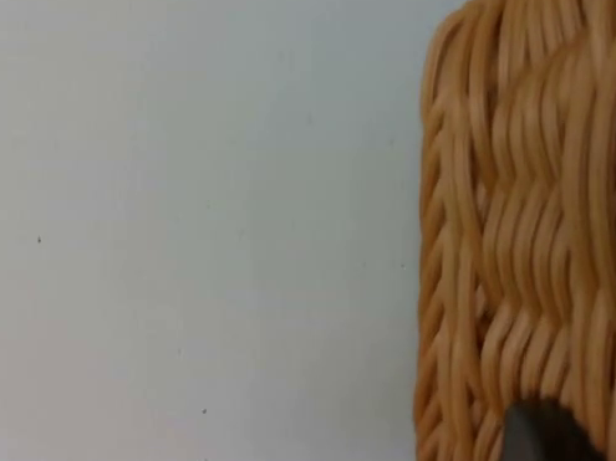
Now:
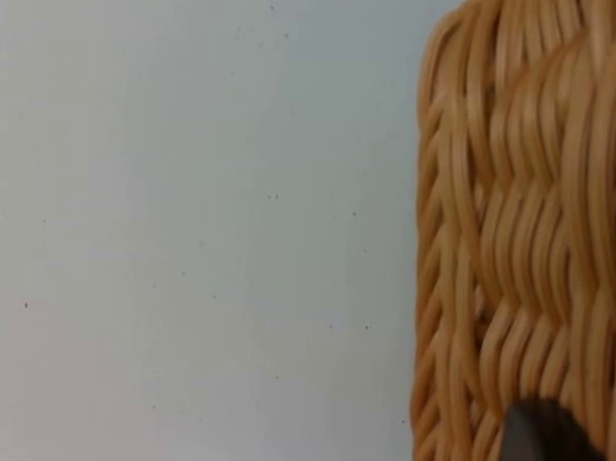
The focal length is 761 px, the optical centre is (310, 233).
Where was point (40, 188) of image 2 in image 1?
[57, 103]
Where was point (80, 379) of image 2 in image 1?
[107, 314]
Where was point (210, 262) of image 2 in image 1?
[244, 188]
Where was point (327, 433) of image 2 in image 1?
[369, 371]
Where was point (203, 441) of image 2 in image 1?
[238, 380]
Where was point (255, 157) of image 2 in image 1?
[292, 71]
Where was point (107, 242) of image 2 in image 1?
[132, 166]
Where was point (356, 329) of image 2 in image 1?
[400, 262]
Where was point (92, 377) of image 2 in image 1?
[120, 311]
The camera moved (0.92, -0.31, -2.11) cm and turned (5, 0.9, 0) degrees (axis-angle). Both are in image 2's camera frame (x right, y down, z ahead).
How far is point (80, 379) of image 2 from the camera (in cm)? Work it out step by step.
In image 1: (107, 314)
Lens distortion: small
Without the rotation = (107, 314) rotated by (-5, -0.9, 0) degrees = (91, 382)
Shift in x = 91 - 80 = 11 px
Pixels from centre = 91 - 310 = -219 px
Depth = (focal length · move right - pixels from centre · move ahead) / shift = (761 · 0.92 - (-219) · (-2.11)) / 11 = (700.12 - 462.09) / 11 = 238.03 / 11 = 21.6 cm
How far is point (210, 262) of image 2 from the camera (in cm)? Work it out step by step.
In image 1: (244, 188)
Lens distortion: small
Without the rotation = (244, 188) rotated by (-5, -0.9, 0) degrees = (232, 254)
Shift in x = 232 - 210 = 22 px
Pixels from centre = 232 - 310 = -78 px
Depth = (focal length · move right - pixels from centre · move ahead) / shift = (761 · 0.92 - (-78) · (-2.11)) / 22 = (700.12 - 164.58) / 22 = 535.54 / 22 = 24.3 cm
